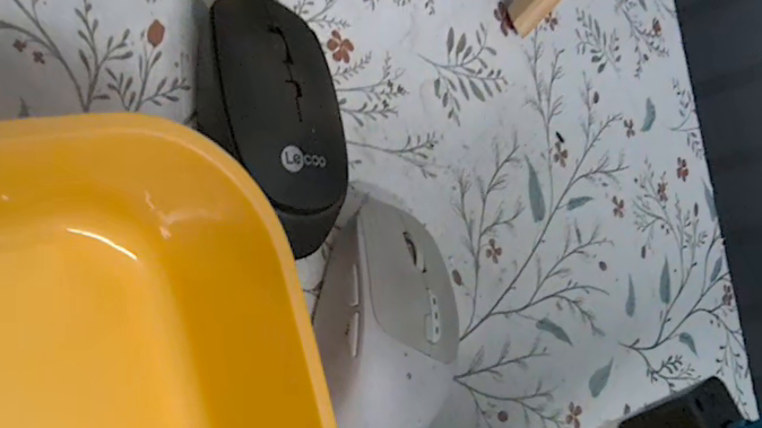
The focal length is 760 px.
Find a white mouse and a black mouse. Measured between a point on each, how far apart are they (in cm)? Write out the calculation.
White mouse: at (387, 311), depth ~ 28.4 cm
Black mouse: at (266, 95), depth ~ 27.7 cm
Gap across the image ~ 8.6 cm
Depth gap = 28.4 - 27.7 = 0.7 cm
Distance = sqrt(gap across the image**2 + depth gap**2) = sqrt(8.6**2 + 0.7**2) = 8.6 cm
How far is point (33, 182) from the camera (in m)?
0.21
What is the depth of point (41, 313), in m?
0.24
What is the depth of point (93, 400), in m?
0.24
